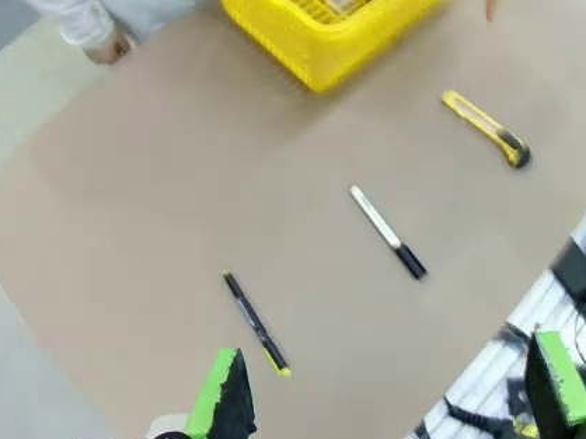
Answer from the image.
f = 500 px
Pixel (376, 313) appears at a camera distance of 57.2 cm.
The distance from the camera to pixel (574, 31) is 68.5 cm.
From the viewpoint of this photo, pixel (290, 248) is 58.8 cm away.
